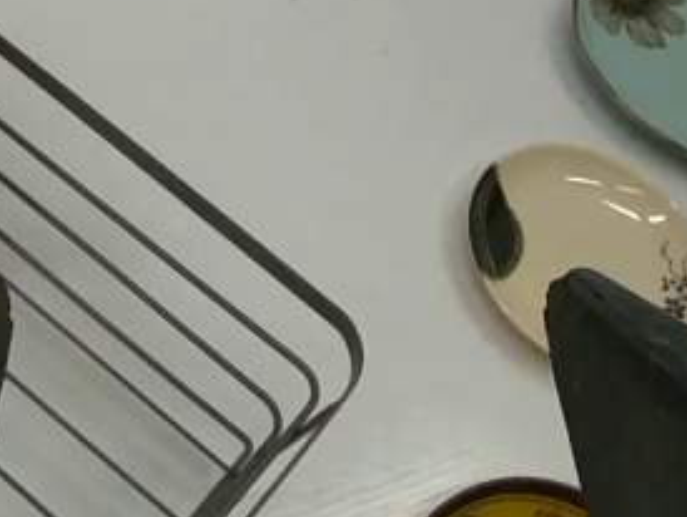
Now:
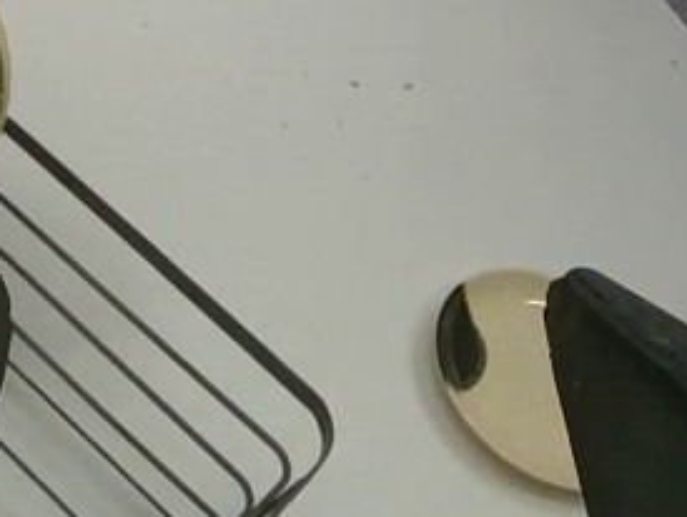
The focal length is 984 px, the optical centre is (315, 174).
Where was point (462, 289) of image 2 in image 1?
[495, 170]
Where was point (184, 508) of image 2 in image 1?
[207, 428]
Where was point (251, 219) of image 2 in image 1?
[264, 108]
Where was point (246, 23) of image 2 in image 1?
out of view
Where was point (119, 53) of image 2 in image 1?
out of view
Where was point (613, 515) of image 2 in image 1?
on the gripper
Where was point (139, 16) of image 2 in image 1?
out of view
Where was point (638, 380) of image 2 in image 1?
on the gripper
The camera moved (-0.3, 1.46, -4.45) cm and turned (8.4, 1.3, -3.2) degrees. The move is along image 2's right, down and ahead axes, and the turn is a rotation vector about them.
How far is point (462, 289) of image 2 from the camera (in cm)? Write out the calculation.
Same point in image 1: (495, 170)
Lens distortion: small
With the camera's turn undone = (495, 170) rotated by (-8.4, -1.3, 3.2) degrees = (470, 324)
Parallax in y = 324 - 289 = 35 px
Pixels from centre = 324 - 174 = 150 px
Depth = (focal length * move down - pixels from centre * move ahead) / parallax = (984 * 1.46 - 150 * (-4.45)) / 35 = (1436.64 - (-667.5)) / 35 = 2104.14 / 35 = 60.1 cm
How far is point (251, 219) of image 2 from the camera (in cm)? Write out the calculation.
Same point in image 1: (264, 108)
Lens distortion: small
With the camera's turn undone = (264, 108) rotated by (-8.4, -1.3, 3.2) degrees = (241, 249)
Parallax in y = 249 - 219 = 30 px
Pixels from centre = 249 - 174 = 75 px
Depth = (focal length * move down - pixels from centre * move ahead) / parallax = (984 * 1.46 - 75 * (-4.45)) / 30 = (1436.64 - (-333.75)) / 30 = 1770.39 / 30 = 59.0 cm
